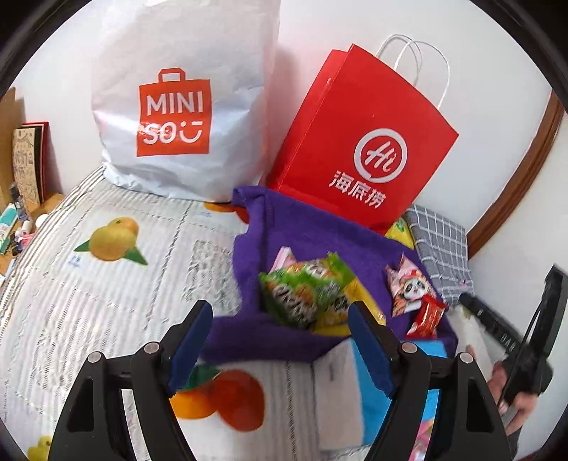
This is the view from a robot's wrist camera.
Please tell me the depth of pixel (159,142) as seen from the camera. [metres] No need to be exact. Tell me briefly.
Maybe 0.20 m.

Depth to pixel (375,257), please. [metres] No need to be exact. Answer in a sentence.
I'd say 0.35 m.

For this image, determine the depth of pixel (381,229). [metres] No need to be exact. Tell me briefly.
Estimated at 0.36 m.

